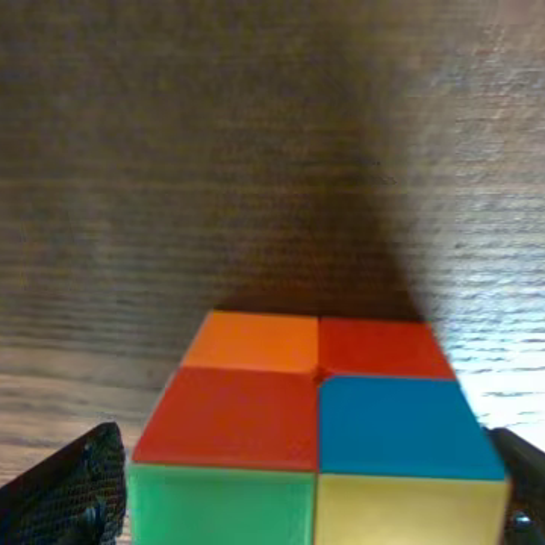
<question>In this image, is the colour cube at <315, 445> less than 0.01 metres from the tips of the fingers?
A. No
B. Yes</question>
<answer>A</answer>
